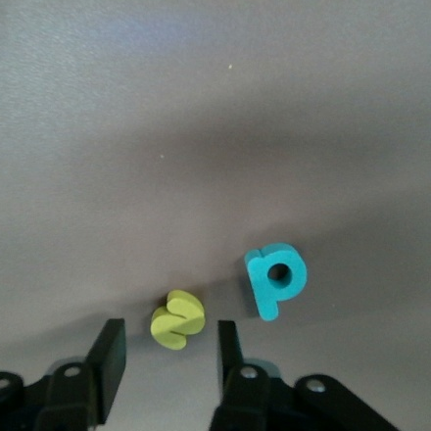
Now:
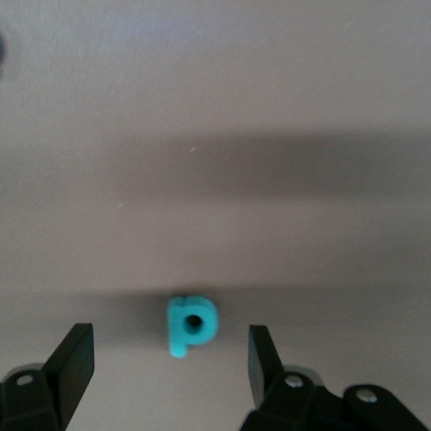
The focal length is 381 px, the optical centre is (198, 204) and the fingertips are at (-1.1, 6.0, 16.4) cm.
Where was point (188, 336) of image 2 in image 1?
[277, 290]
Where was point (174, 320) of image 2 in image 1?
[257, 276]
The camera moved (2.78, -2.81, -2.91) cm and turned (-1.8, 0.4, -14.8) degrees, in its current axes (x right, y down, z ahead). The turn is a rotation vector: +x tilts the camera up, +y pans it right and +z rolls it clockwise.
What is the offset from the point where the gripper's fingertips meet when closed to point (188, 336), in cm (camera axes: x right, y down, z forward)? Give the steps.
In image 1: (277, 290)
Lens distortion: small
Without the rotation = (277, 290) rotated by (1.8, -0.4, 14.8) degrees = (251, 294)
Shift in x = 251 - 188 = 63 px
Pixels from centre = 251 - 198 = 53 px
Depth = (focal length * move right - pixels from centre * move ahead) / shift = (381 * 2.78 - 53 * (-2.91)) / 63 = (1059.18 - (-154.23)) / 63 = 1213.41 / 63 = 19.3 cm
Right of the camera = (x - centre x) * depth / focal length = (188 - 198) * 19.3 / 381 = -0.5 cm
Down from the camera = (y - centre y) * depth / focal length = (336 - 204) * 19.3 / 381 = 6.7 cm
Offset = (right, down, depth) - fingertips = (-0.5, 6.7, 19.3) - (-1.1, 6.0, 16.4) = (0.6, 0.7, 2.9) cm
If I closed now, would that point be between the fingertips? no
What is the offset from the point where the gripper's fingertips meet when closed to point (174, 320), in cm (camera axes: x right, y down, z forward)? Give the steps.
In image 1: (257, 276)
Lens distortion: small
Without the rotation = (257, 276) rotated by (1.8, -0.4, 14.8) degrees = (235, 276)
Shift in x = 235 - 174 = 61 px
Pixels from centre = 235 - 198 = 37 px
Depth = (focal length * move right - pixels from centre * move ahead) / shift = (381 * 2.78 - 37 * (-2.91)) / 61 = (1059.18 - (-107.67)) / 61 = 1166.85 / 61 = 19.1 cm
Right of the camera = (x - centre x) * depth / focal length = (174 - 198) * 19.1 / 381 = -1.2 cm
Down from the camera = (y - centre y) * depth / focal length = (320 - 204) * 19.1 / 381 = 5.8 cm
Offset = (right, down, depth) - fingertips = (-1.2, 5.8, 19.1) - (-1.1, 6.0, 16.4) = (-0.1, -0.2, 2.7) cm
If I closed now, would that point be between the fingertips? no
